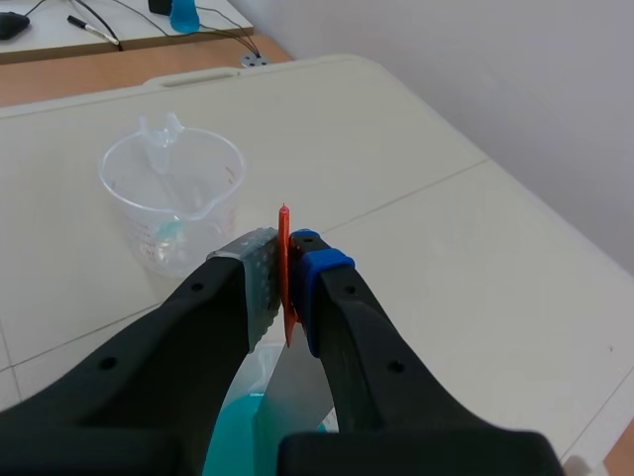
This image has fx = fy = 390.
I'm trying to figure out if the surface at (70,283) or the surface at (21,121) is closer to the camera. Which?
the surface at (70,283)
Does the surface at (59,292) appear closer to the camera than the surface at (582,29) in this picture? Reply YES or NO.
YES
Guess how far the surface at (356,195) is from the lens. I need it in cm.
41.0 centimetres
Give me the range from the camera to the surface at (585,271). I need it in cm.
41.0 centimetres
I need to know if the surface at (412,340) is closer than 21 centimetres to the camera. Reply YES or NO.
NO
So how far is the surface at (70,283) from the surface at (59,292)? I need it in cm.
0.9 centimetres
